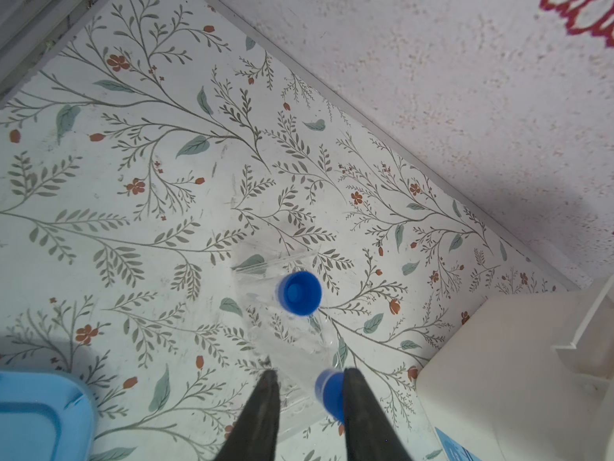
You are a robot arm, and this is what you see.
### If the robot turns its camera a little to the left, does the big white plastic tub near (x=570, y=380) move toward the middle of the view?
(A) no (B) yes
A

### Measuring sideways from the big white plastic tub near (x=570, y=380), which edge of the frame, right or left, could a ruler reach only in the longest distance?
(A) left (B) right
A

